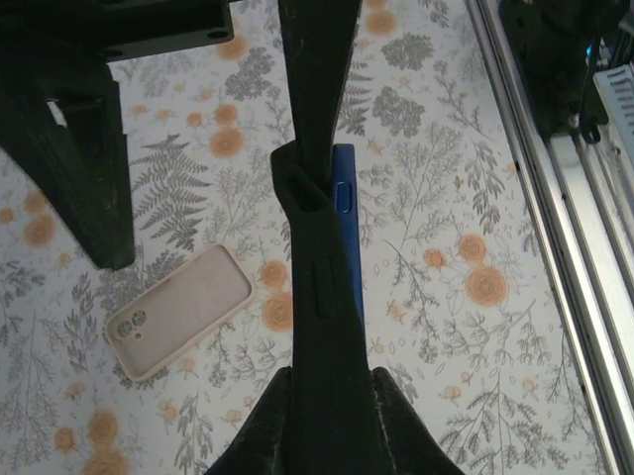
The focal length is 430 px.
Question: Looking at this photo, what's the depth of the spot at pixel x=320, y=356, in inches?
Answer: approximately 2.9 inches

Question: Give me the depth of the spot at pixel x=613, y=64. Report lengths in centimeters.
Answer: approximately 48.2 centimeters

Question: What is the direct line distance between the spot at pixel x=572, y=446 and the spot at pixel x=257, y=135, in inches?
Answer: approximately 17.4 inches

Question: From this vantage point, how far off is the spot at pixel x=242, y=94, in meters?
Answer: approximately 0.532 meters

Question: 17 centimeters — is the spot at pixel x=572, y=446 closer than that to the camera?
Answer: no

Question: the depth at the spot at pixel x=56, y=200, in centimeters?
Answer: approximately 12.4 centimeters

